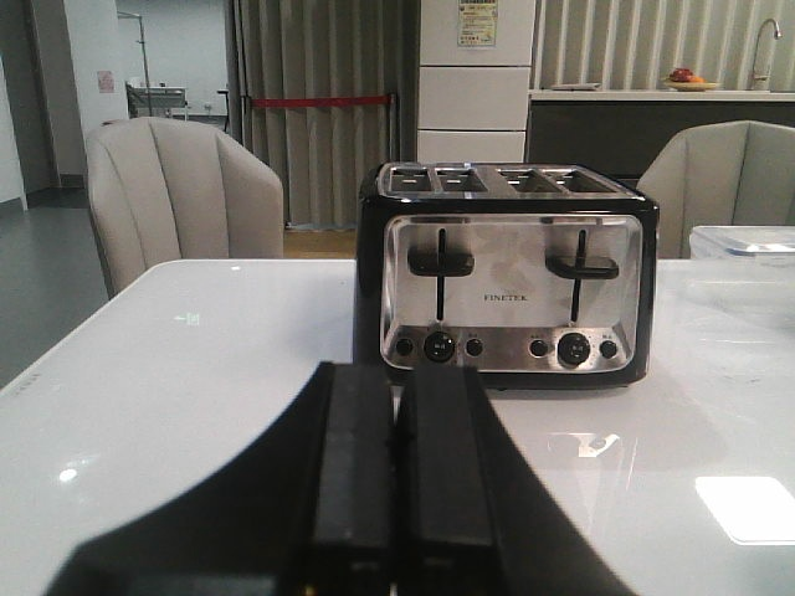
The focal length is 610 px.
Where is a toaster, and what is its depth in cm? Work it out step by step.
Pixel: (506, 270)
Edges: (357, 269), (653, 281)
Size in pixels = √((653 − 357)² + (281 − 269)²) = 296 px
Actual size ≈ 24.7 cm
Depth = focal length × actual size ÷ size in pixels = 610 × 24.7 ÷ 296 = 50.9 cm
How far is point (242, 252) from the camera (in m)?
1.640
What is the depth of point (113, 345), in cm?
63.0
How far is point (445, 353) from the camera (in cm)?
51.8
